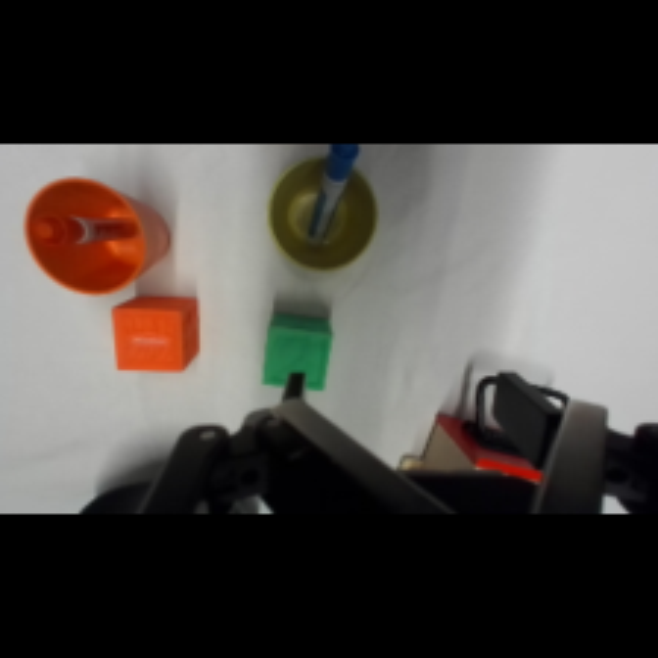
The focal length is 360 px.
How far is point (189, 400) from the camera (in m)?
0.374
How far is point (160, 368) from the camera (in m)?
0.309
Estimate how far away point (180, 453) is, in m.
0.091
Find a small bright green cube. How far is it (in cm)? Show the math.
Pixel: (298, 345)
Endpoints: (265, 347), (326, 355)
Span in the image = sqrt((326 - 265)**2 + (355 - 347)**2) = 62 px
True span ~ 5.4 cm
Depth = focal length * true span / span in the image = 360 * 5.4 / 62 = 31.4 cm
